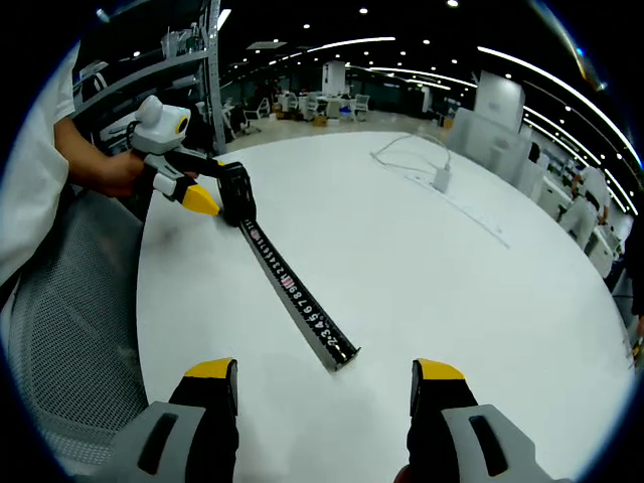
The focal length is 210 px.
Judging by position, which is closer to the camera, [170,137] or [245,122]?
[170,137]

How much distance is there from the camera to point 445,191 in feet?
1.35

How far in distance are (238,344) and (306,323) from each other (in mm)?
68

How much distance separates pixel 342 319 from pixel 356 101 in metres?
4.58

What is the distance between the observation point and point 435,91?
12.263 feet

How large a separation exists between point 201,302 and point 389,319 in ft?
0.67

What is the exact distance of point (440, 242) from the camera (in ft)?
0.97

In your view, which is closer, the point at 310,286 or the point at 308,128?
the point at 310,286

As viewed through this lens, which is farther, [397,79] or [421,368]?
[397,79]

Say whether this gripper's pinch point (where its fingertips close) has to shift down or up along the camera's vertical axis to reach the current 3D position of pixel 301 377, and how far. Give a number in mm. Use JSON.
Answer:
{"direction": "down", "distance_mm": 43}

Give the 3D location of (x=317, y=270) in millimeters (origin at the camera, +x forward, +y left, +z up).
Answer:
(247, 8, -17)

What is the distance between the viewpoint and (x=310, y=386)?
0.15 metres

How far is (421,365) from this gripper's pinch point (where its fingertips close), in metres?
0.06

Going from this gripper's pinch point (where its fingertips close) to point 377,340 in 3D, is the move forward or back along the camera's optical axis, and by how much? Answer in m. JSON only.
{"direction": "forward", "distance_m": 0.061}

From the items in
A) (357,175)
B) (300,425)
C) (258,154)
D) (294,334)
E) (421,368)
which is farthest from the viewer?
(258,154)

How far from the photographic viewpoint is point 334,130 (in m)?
3.07

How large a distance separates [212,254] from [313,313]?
0.16 m

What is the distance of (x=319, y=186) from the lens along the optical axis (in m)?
0.40

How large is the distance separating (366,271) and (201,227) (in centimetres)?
25.8

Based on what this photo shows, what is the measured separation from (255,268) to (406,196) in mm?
314

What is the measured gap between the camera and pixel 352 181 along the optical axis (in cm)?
42.1

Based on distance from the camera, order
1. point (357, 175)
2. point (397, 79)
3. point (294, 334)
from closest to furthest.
point (294, 334)
point (357, 175)
point (397, 79)

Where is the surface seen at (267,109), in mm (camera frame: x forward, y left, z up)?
(3655, 1216, 3120)

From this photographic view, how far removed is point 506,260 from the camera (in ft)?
0.91

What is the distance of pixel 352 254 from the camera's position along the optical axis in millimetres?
268

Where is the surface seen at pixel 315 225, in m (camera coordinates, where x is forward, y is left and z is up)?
(0.306, 0.013, 0.042)

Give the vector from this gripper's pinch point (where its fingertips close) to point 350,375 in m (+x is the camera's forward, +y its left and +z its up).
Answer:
(0.037, -0.019, -0.042)
